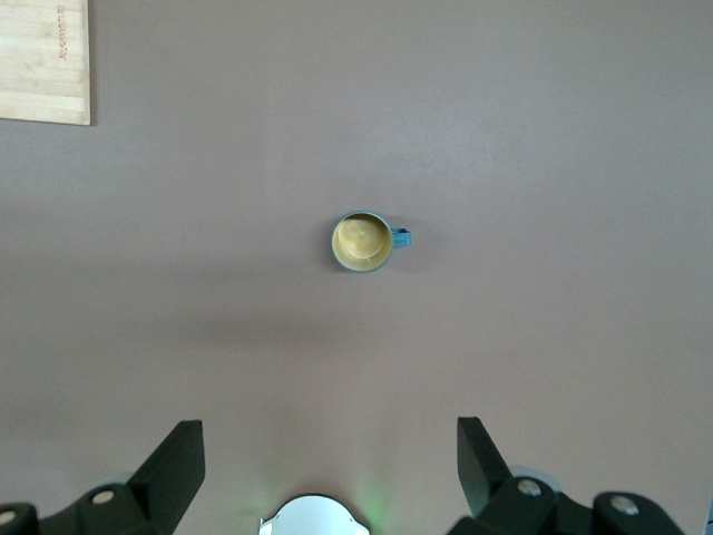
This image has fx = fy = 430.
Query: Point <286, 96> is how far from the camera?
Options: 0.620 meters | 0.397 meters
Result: 0.620 meters
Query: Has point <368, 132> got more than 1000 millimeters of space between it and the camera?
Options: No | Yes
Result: No
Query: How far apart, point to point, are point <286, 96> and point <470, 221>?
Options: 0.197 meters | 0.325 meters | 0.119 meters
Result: 0.325 meters
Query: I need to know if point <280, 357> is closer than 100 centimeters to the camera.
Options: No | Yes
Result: Yes
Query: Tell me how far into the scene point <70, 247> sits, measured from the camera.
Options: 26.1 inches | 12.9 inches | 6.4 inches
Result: 26.1 inches
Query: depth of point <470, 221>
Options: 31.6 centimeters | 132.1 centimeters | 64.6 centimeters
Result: 64.6 centimeters
